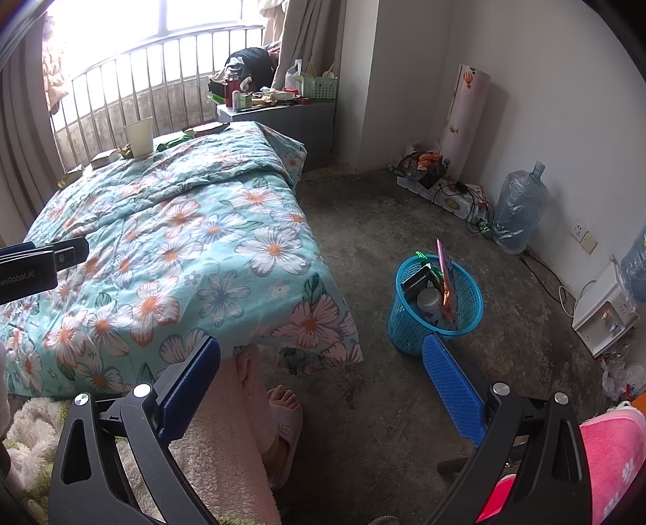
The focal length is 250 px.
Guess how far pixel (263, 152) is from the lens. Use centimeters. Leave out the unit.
41.7

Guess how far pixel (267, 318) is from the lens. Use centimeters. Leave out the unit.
21.1

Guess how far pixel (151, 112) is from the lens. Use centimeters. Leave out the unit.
159.6

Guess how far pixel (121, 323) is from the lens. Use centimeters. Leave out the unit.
17.3

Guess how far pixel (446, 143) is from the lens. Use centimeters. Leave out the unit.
118.9

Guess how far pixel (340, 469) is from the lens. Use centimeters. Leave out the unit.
46.4

